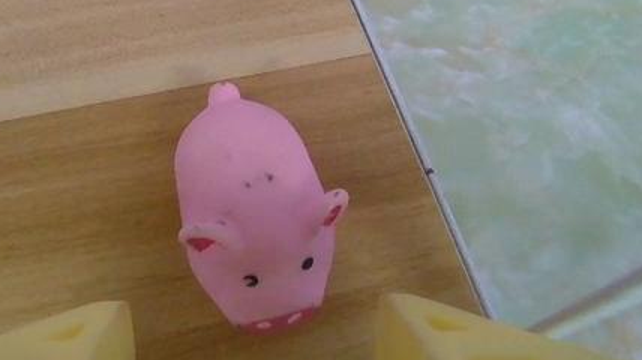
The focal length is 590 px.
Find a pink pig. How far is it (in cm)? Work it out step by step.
Position in the image: (258, 215)
Edges: (185, 130), (322, 299)
Apparent span = sqrt((322 - 185)^2 + (299 - 130)^2) = 218 px
True span ≈ 4.5 cm
Depth = focal length * true span / apparent span = 590 * 4.5 / 218 = 12.2 cm
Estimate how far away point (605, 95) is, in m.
0.351
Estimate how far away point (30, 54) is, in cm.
16.2
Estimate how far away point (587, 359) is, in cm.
6.7
